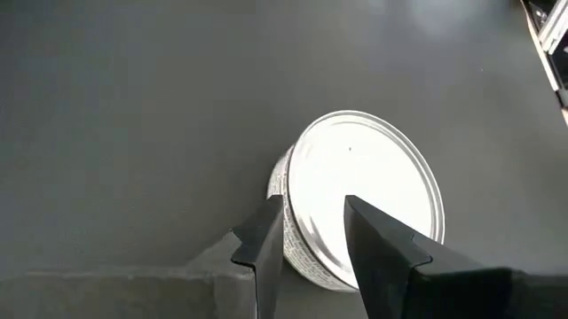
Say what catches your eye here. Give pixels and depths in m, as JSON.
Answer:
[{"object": "lid", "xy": [362, 168], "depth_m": 0.139}]

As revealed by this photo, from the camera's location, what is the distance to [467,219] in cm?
20.1

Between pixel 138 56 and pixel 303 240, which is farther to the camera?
pixel 138 56

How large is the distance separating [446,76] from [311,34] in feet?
0.460

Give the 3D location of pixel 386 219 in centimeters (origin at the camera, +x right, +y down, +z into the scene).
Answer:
(2.9, 1.6, 8.2)

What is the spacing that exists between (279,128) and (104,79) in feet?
0.296

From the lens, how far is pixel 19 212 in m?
0.105

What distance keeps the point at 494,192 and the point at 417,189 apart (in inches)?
4.90

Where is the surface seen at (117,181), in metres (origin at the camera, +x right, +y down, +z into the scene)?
(-0.072, 0.008, 0.122)

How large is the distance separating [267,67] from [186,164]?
0.270ft

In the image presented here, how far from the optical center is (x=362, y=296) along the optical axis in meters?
0.087

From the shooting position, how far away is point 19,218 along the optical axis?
105mm

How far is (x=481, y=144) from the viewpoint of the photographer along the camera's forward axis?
0.243 meters

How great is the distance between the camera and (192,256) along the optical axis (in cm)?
12.3

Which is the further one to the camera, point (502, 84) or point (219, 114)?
point (502, 84)

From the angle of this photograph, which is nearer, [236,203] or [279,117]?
[236,203]

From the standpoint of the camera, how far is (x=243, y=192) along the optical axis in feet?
0.468

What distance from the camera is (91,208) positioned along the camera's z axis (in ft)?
0.376
